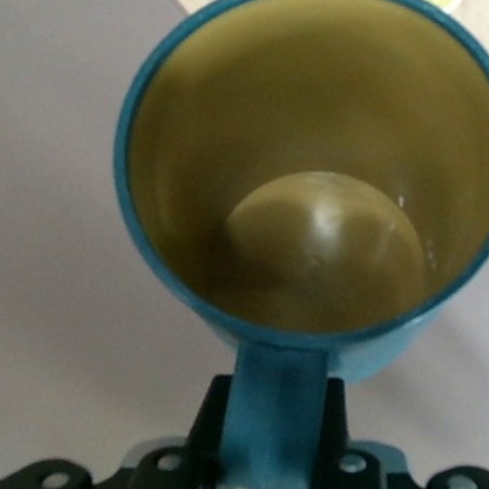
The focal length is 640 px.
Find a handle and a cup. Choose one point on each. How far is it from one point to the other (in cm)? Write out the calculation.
Handle: pixel (269, 445), depth ≈ 12.1 cm
Cup: pixel (317, 153), depth ≈ 19.8 cm
Offset in the image plane ≈ 6.1 cm
Depth offset = 19.8 − 12.1 = 7.7 cm
Total distance = √(offset in the image plane² + depth offset²) = √(6.1² + 7.7²) = 9.8 cm
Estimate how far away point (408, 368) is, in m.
0.813
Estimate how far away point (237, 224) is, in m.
0.210
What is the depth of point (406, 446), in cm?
89.4
